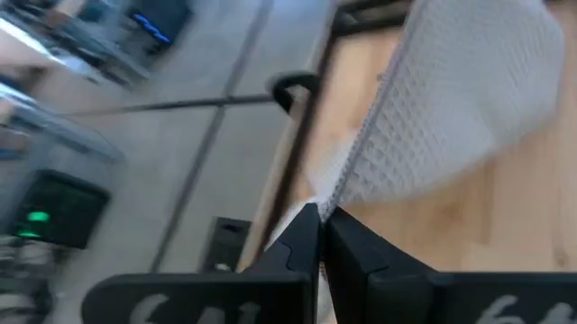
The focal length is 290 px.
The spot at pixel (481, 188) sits 1.0 ft from the camera.
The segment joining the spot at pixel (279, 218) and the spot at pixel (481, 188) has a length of 0.8 ft.
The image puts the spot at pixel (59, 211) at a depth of 6.9 ft.
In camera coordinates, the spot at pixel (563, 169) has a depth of 0.9 ft.
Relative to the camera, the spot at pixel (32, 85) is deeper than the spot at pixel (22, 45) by 2.2 ft.
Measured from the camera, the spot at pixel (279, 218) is 1.4 ft away.
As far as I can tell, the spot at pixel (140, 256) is 6.2 ft from the camera.
